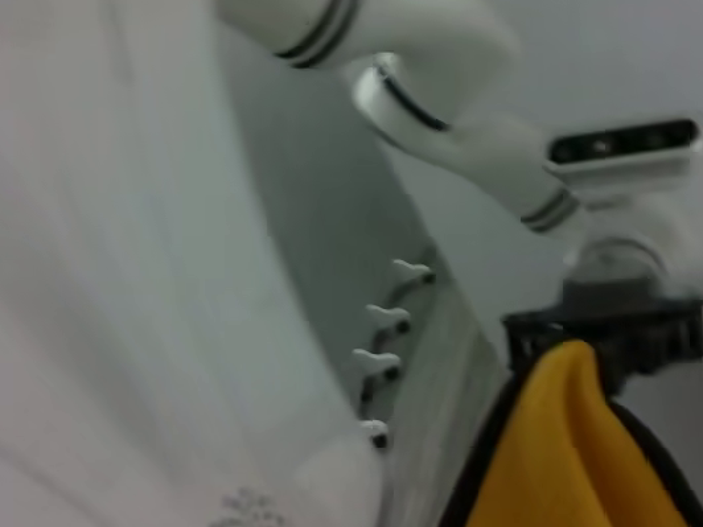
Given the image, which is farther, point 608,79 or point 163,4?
point 608,79

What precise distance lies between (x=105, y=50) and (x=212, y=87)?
2.09 inches

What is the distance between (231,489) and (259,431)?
0.073ft

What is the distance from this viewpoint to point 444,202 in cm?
82.4

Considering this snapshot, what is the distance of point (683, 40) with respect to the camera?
710 mm

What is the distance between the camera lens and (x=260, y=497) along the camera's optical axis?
0.252 meters

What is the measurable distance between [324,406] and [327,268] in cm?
202.2

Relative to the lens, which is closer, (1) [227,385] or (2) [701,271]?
(1) [227,385]

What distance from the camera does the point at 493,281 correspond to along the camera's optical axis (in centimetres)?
85.1

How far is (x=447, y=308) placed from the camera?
2591mm

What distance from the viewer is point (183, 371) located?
9.33 inches

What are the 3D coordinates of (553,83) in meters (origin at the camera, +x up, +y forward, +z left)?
(0.169, 0.754, -0.190)

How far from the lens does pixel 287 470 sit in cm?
26.6

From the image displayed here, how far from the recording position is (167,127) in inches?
10.45

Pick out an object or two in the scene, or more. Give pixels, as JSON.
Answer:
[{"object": "towel", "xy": [563, 482]}]

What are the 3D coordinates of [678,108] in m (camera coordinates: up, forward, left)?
(0.142, 0.737, -0.300)

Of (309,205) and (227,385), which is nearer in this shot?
(227,385)

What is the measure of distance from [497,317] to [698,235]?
217 mm
